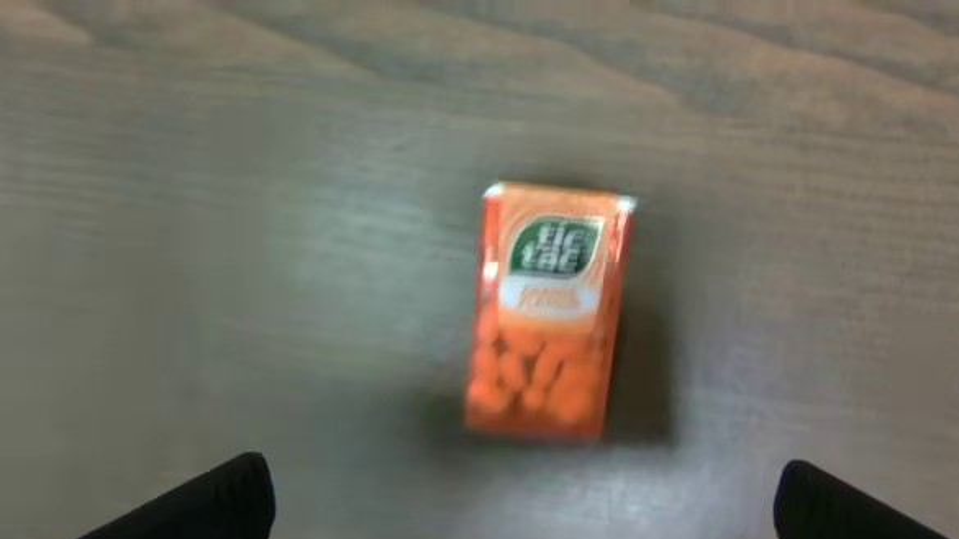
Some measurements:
forward fingertip travel left to the orange box near 554,238: 56 mm
fingertip centering move for the orange box near 554,238: right by 7 mm, up by 28 mm
